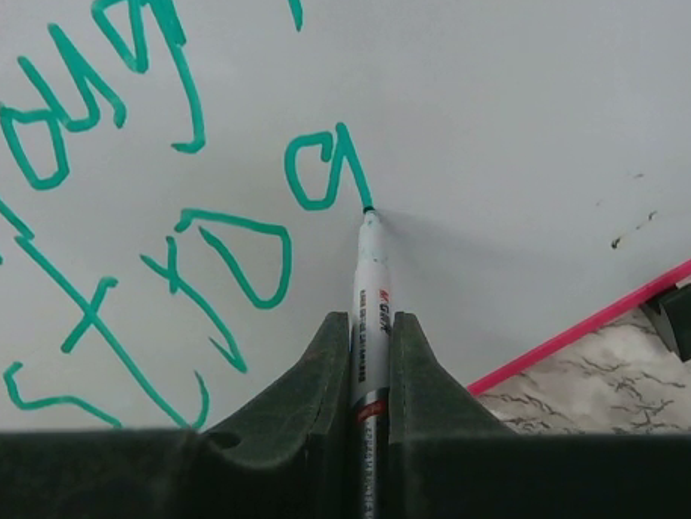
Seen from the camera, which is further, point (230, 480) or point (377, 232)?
point (377, 232)

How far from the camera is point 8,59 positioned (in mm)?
164

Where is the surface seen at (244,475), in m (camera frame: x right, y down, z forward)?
(-0.007, 0.016, 0.045)

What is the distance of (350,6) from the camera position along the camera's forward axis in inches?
6.31

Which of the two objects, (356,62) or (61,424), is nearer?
(356,62)

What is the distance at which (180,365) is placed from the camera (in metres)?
0.21

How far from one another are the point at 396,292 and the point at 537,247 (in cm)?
5.1

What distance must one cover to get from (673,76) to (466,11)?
0.07 meters

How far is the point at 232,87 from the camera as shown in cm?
17.0

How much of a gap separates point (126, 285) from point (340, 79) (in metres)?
0.10

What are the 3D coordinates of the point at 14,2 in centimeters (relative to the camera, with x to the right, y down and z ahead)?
(-8.4, -6.6, 15.7)

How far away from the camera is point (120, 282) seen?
0.651 feet

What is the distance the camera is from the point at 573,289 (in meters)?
0.21

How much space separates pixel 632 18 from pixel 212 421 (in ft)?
0.65

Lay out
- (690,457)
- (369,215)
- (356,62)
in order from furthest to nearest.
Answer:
(369,215), (356,62), (690,457)

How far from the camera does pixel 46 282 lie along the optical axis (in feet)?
0.65

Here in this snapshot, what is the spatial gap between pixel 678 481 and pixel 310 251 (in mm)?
168

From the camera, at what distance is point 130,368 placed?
215 mm

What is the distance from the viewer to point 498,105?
0.17 meters

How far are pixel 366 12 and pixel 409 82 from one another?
0.074 feet

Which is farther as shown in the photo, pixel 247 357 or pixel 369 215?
pixel 247 357

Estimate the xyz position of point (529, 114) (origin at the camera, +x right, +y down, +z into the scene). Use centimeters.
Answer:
(5.6, -4.4, 17.6)

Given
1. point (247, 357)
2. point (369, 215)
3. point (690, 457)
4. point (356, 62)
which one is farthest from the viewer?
point (247, 357)
